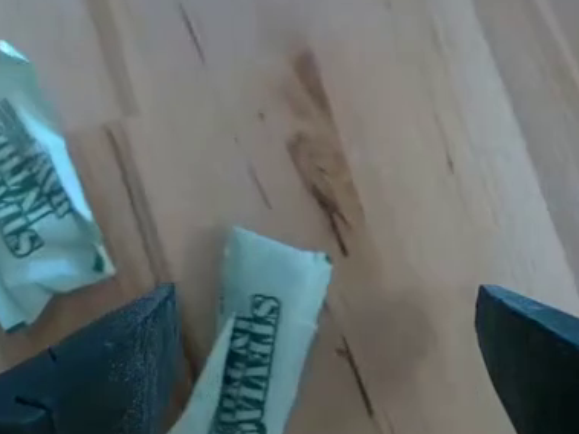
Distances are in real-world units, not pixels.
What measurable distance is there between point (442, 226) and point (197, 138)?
2.44 inches

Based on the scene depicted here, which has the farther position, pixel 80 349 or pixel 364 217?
pixel 364 217

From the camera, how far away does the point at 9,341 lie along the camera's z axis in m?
0.11

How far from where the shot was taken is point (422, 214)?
11.9 cm

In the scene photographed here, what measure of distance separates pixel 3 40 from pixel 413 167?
10.3 centimetres

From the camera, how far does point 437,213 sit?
0.12 m

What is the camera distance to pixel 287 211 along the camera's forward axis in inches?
4.61

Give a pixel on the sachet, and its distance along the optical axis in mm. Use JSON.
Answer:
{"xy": [246, 373], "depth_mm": 107}

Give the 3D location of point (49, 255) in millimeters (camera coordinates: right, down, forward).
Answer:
(-53, 9, 109)

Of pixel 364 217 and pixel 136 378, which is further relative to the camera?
pixel 364 217

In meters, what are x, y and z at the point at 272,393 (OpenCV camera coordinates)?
(-0.004, 0.038, 0.106)

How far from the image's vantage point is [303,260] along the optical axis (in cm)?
10.9

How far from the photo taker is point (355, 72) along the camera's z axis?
0.403 ft

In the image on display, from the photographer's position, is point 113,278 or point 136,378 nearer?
point 136,378

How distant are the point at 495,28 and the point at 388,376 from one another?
0.298 feet

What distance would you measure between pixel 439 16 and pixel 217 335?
9.5cm

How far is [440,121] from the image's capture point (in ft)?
0.40

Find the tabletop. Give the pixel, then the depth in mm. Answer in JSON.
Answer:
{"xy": [433, 110], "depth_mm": 123}

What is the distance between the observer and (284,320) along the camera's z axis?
0.11m
